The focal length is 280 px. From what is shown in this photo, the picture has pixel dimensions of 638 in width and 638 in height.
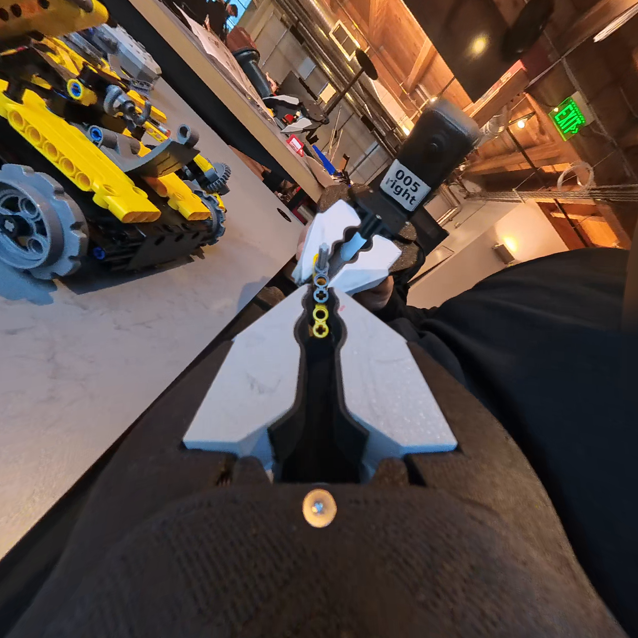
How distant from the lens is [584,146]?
9.987ft

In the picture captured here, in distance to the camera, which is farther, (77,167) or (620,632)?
(77,167)

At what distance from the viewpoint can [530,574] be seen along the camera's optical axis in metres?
0.043

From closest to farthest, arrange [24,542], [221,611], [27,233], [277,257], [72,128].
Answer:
[221,611]
[24,542]
[27,233]
[72,128]
[277,257]

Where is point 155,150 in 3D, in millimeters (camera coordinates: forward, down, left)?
(130, -80, 77)

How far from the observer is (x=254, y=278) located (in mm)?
257

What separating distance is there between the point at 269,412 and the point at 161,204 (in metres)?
0.147

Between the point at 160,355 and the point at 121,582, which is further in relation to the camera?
the point at 160,355

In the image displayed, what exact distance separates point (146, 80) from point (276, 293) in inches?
13.90

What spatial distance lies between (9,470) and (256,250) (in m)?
0.258

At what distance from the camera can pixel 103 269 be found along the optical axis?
0.461 ft

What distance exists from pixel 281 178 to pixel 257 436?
643 mm

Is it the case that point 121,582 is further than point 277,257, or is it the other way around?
point 277,257

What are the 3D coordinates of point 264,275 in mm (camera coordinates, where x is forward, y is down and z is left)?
(279, -44, 55)

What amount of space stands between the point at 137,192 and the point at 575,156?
15.305 ft

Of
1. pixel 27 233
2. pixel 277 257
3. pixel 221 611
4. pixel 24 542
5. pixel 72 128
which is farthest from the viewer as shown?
pixel 277 257

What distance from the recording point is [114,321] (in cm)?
12.7

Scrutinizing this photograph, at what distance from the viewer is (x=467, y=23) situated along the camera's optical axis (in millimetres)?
2953

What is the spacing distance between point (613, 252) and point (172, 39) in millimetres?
725

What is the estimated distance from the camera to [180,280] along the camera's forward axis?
18.0 centimetres

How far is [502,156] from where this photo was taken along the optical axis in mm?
4641

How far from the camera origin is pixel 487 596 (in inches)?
1.61

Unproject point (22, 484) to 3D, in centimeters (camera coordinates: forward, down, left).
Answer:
(7.7, 4.5, 8.1)
